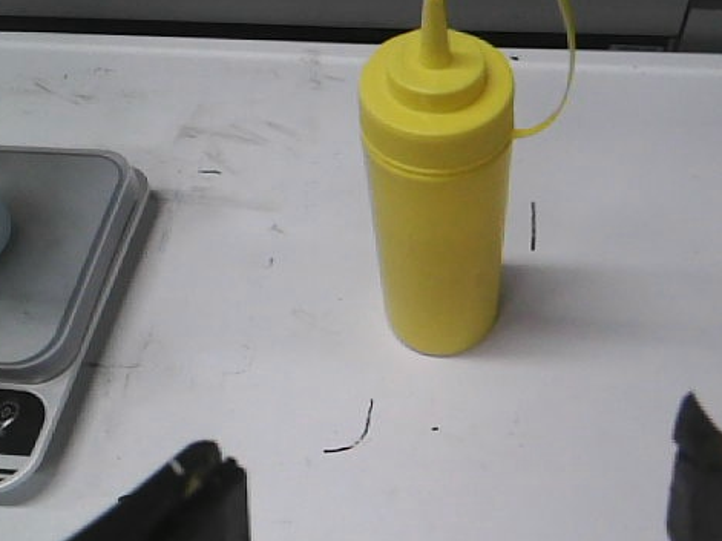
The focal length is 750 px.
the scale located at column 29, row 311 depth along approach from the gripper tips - 25.5 centimeters.
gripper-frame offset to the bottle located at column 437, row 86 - Left by 0.5 centimeters, up by 4.2 centimeters, forward by 18.1 centimeters.
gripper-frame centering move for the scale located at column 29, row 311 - Left by 21.1 centimeters, down by 7.8 centimeters.
